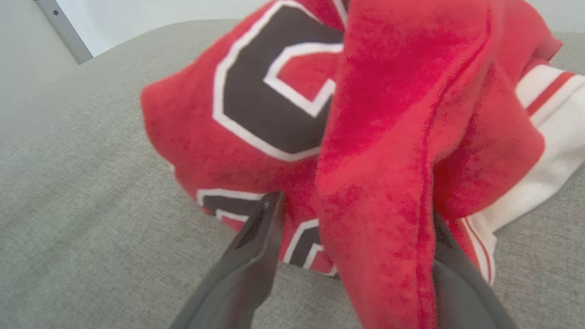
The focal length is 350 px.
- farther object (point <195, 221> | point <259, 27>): point <195, 221>
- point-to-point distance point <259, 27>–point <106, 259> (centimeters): 13.5
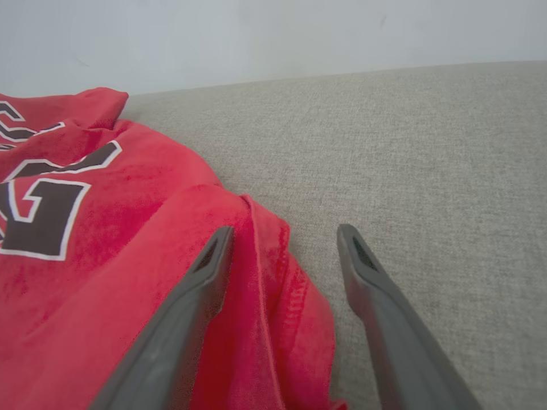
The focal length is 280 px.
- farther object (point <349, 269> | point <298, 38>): point <298, 38>
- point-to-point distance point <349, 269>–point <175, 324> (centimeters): 5.1
